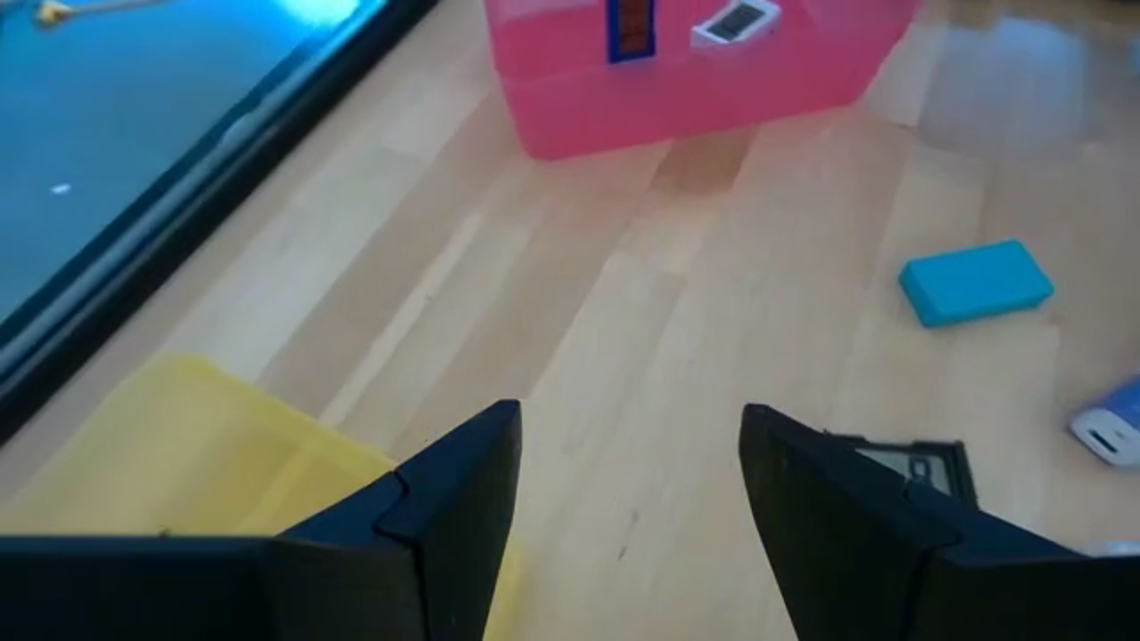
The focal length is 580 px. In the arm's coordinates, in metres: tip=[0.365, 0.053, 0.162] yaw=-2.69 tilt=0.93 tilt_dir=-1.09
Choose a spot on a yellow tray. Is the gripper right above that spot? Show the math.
Yellow tray: pixel (179, 446)
Where the gripper would land: (615, 580)
Error right in the picture ≈ -0.205 m
Error up in the picture ≈ 0.057 m
Picture right, in the arm's axes = (cos(yaw), sin(yaw)) = (cos(-2.69), sin(-2.69)) = (-0.900, -0.436)
Picture up, in the arm's axes = (-sin(yaw), cos(yaw)) = (0.436, -0.900)
Move = error right * picture right + error up * picture up = -0.205 * (-0.900, -0.436) + 0.057 * (0.436, -0.900) = (0.209, 0.038) m
Target = tip + move = (0.365, 0.053) + (0.209, 0.038) = (0.574, 0.091) m
Length of the move = sqrt(0.209^2 + 0.038^2) = 0.212 m
Lined up (within 0.02 m)? 0.212 >= 0.02, so no
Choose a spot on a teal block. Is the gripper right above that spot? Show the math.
Teal block: pixel (975, 280)
Where the gripper would land: (615, 580)
Error right in the picture ≈ 0.191 m
Error up in the picture ≈ 0.137 m
Picture right, in the arm's axes = (cos(yaw), sin(yaw)) = (cos(-2.69), sin(-2.69)) = (-0.900, -0.436)
Picture up, in the arm's axes = (-sin(yaw), cos(yaw)) = (0.436, -0.900)
Move = error right * picture right + error up * picture up = 0.191 * (-0.900, -0.436) + 0.137 * (0.436, -0.900) = (-0.112, -0.207) m
Target = tip + move = (0.365, 0.053) + (-0.112, -0.207) = (0.253, -0.154) m
Length of the move = sqrt((-0.112)^2 + (-0.207)^2) = 0.235 m
Lined up (within 0.02 m)? 0.235 >= 0.02, so no
